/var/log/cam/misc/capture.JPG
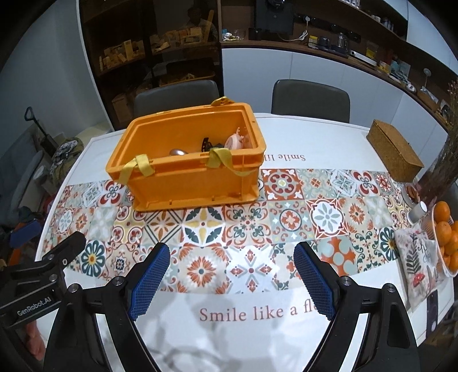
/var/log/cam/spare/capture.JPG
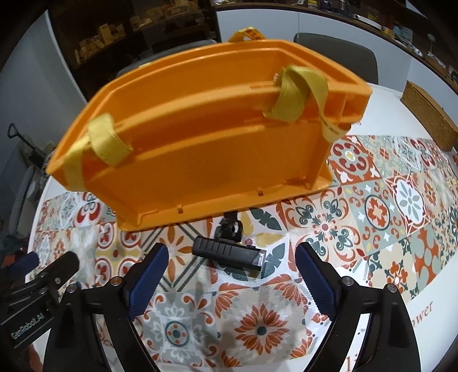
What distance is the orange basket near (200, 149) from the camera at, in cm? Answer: 12.2
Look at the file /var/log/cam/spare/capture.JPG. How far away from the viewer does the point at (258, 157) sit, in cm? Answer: 15.0
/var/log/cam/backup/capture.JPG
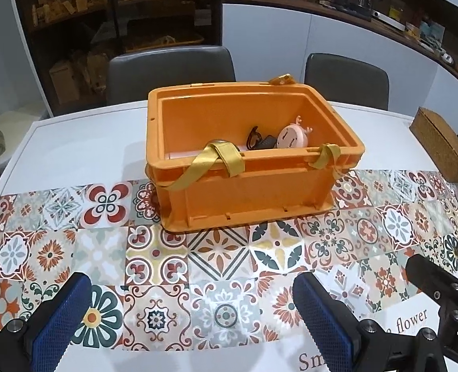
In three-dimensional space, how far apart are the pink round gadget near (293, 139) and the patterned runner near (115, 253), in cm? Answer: 36.1
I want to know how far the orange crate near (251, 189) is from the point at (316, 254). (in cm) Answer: 15.1
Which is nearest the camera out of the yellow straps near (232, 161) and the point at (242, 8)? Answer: yellow straps near (232, 161)
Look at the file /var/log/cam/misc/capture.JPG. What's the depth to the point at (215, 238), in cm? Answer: 34.4
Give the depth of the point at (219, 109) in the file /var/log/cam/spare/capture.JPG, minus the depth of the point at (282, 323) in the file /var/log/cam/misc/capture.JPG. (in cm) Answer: -14.9
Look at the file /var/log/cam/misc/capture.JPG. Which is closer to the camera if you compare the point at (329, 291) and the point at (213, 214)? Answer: point at (329, 291)
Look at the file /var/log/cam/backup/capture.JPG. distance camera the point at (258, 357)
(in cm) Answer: 25.4
